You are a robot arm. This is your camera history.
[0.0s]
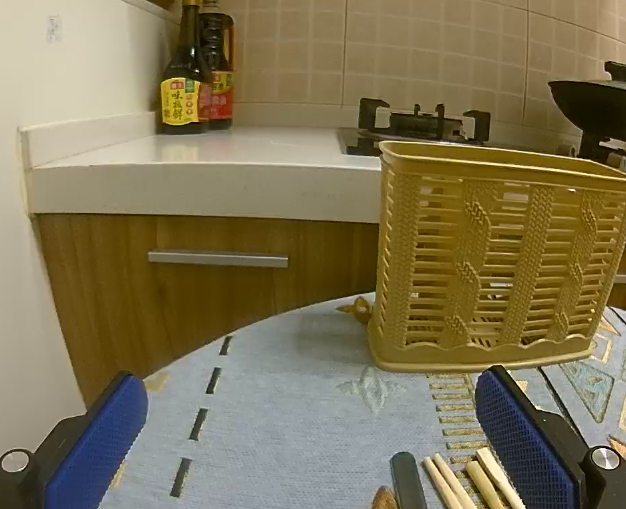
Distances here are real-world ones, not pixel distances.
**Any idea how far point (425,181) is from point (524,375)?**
approximately 16.0 centimeters

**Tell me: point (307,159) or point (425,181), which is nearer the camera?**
point (425,181)

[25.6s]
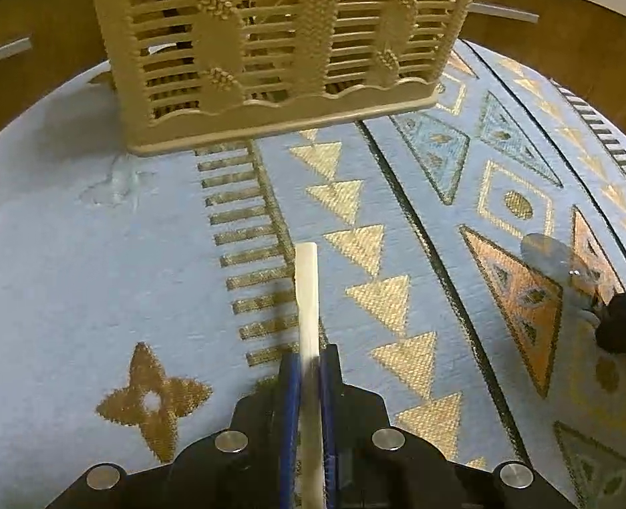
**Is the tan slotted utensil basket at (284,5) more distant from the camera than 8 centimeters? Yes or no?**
yes

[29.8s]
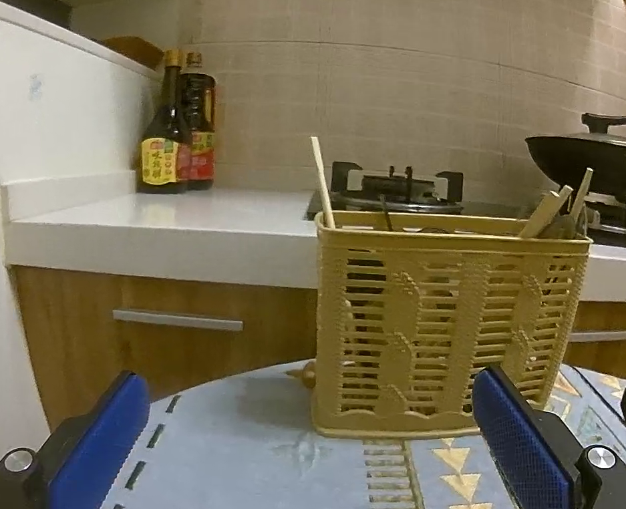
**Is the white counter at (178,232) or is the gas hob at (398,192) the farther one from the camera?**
the gas hob

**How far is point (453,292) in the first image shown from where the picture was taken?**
approximately 24.8 centimeters

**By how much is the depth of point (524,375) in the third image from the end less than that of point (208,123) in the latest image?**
54.8 centimeters

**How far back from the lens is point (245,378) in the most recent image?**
approximately 33.9 centimeters

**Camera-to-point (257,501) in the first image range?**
approximately 17.4 centimeters

